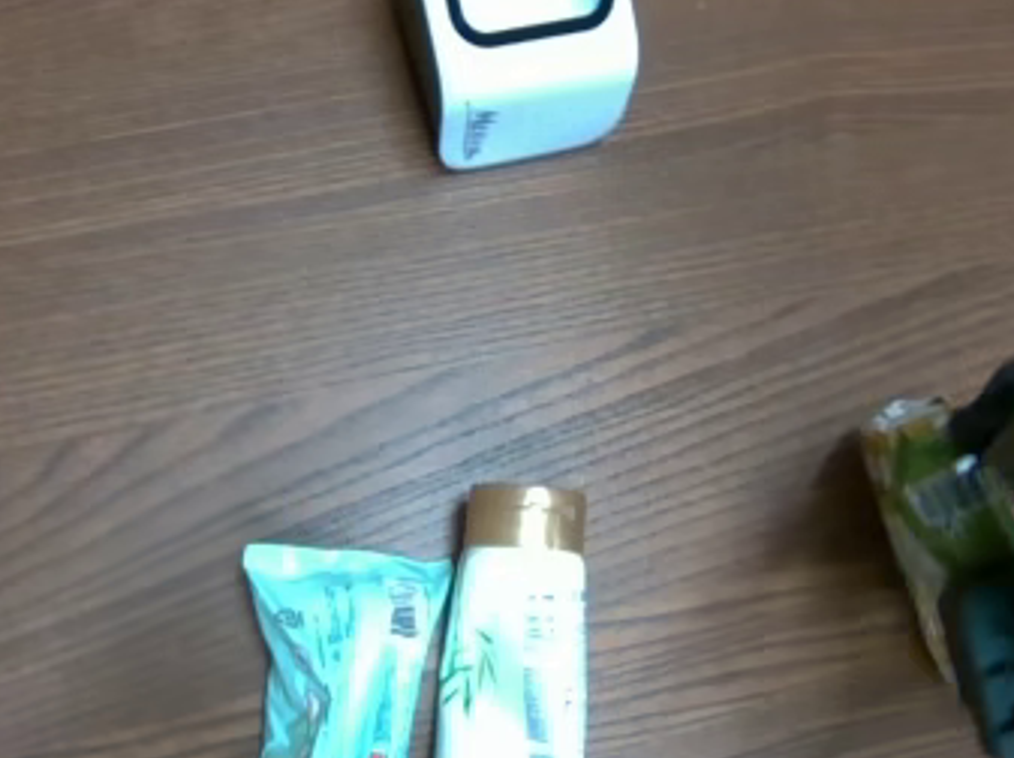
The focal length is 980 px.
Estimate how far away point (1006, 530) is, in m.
0.34
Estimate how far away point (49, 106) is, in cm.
43.4
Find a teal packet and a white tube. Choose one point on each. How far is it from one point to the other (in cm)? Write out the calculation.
Teal packet: at (344, 603), depth ≈ 38.1 cm
White tube: at (519, 651), depth ≈ 36.9 cm
Gap across the image ≈ 6.9 cm
Depth gap = 38.1 - 36.9 = 1.2 cm
Distance = √(gap across the image² + depth gap²) = √(6.9² + 1.2²) = 7.0 cm
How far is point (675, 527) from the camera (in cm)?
43.7
